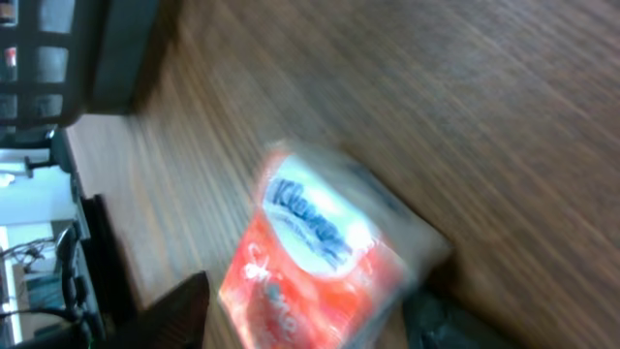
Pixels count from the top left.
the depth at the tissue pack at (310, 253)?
Approximately 89mm.
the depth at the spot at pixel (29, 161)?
Approximately 1812mm.
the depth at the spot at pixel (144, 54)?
Approximately 214mm.
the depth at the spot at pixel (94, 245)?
Approximately 290mm.
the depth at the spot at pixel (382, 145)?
Approximately 102mm.
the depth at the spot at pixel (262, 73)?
Approximately 137mm.
